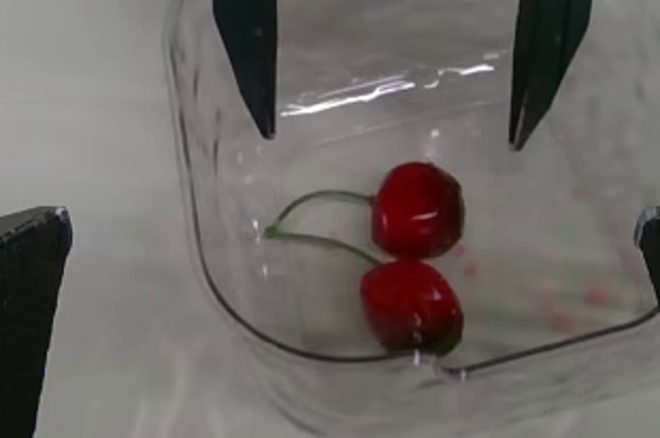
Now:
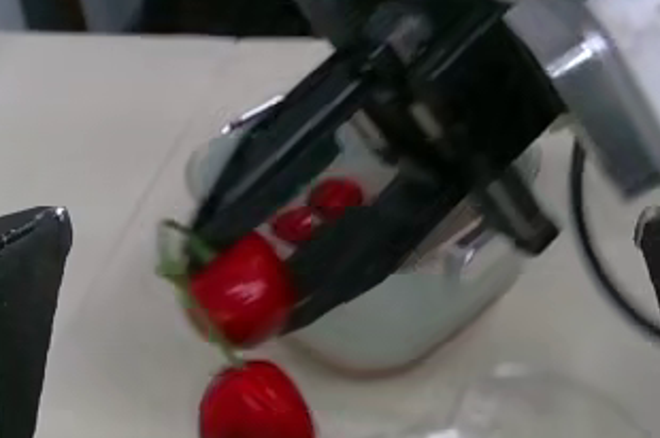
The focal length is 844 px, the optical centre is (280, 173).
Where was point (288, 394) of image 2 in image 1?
moved
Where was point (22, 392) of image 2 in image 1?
on the gripper
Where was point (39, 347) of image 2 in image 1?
on the gripper
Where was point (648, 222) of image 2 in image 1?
on the gripper
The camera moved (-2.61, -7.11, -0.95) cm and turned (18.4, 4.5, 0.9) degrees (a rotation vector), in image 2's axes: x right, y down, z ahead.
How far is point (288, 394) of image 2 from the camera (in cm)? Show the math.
Match in image 1: it moved, so can't triangulate
Estimated depth ≈ 16.5 cm
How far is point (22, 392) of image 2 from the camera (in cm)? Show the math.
Match in image 1: it moves with the camera, so can't triangulate
Estimated depth ≈ 8.4 cm
